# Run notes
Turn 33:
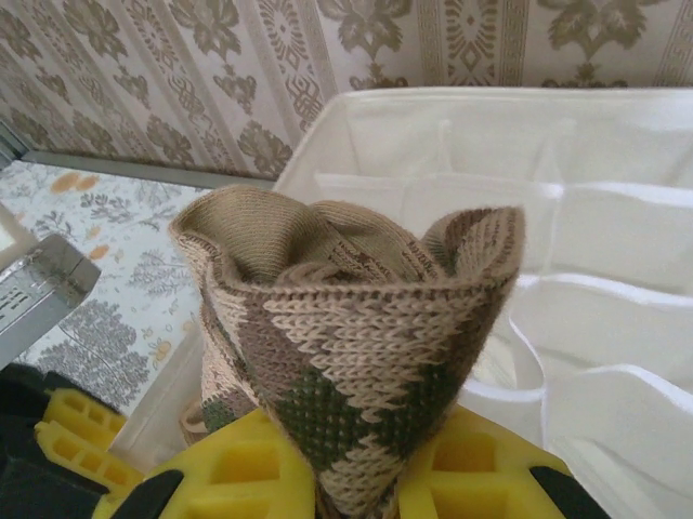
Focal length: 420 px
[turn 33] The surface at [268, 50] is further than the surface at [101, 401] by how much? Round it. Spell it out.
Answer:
thirteen centimetres
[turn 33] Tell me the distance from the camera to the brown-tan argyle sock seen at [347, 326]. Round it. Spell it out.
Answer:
five centimetres
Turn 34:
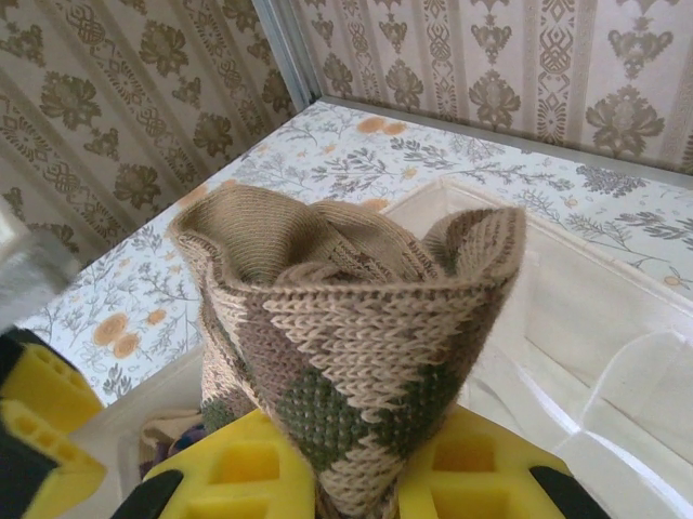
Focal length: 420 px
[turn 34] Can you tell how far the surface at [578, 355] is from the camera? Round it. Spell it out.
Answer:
twenty-seven centimetres
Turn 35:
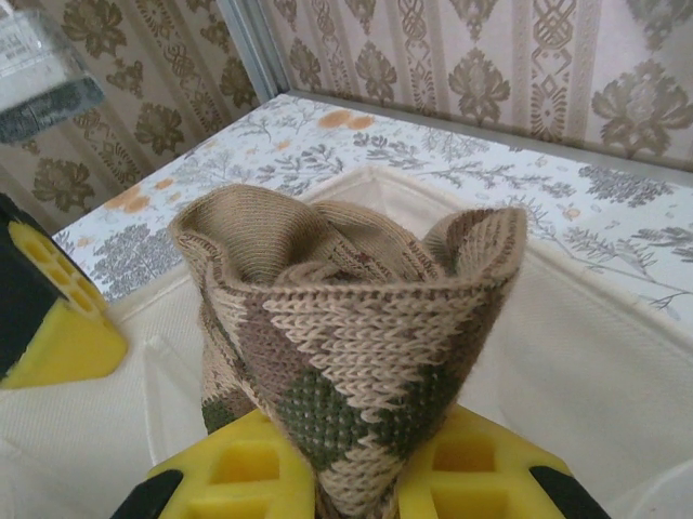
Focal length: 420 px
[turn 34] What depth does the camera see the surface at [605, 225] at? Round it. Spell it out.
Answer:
thirty-five centimetres
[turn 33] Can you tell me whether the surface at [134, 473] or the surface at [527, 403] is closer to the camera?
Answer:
the surface at [134, 473]
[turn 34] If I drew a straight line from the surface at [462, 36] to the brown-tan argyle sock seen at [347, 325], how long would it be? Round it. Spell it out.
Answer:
fifty centimetres
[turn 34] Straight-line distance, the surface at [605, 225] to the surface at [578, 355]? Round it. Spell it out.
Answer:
fourteen centimetres
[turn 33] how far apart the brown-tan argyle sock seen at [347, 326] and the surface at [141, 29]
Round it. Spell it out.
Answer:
forty-three centimetres
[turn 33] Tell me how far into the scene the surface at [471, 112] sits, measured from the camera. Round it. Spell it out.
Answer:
twenty-seven centimetres
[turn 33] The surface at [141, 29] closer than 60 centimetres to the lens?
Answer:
yep
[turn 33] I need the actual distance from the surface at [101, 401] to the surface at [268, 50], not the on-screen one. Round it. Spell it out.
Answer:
twenty-eight centimetres
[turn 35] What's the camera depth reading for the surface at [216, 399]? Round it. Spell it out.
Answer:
nine centimetres
